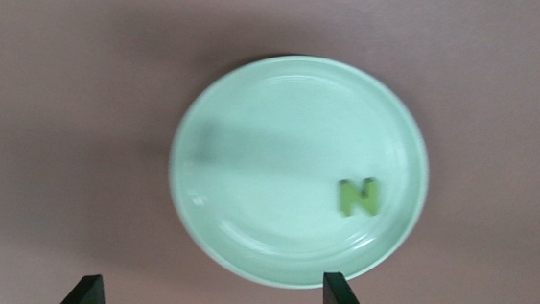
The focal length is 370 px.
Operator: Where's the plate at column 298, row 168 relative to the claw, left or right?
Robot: right
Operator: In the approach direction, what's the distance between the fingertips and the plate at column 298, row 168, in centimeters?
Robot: approximately 15.0 cm
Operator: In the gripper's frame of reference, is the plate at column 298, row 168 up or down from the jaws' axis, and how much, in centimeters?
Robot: up: 2.3 cm
